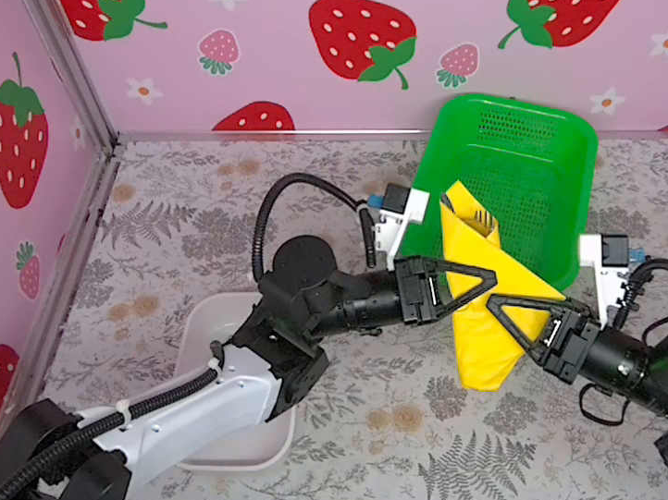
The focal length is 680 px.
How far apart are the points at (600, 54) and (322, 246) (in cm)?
73.8
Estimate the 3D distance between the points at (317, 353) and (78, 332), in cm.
52.4
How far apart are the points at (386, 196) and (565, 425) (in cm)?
43.4
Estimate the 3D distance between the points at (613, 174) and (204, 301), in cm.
72.2
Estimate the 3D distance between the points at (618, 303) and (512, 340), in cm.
11.0
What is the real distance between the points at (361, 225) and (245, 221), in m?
0.490
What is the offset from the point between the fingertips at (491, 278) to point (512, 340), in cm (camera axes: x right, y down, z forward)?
1.6, 5.8, -3.1
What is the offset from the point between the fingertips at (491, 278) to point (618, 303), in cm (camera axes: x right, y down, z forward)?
11.8, 2.0, -3.6
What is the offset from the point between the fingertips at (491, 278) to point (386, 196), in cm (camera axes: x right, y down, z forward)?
-10.9, -8.5, 0.6
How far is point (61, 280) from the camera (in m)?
1.104
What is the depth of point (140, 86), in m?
1.195
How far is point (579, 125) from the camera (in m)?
1.146
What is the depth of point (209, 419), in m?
0.549
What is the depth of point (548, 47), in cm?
114.0
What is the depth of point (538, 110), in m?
1.164
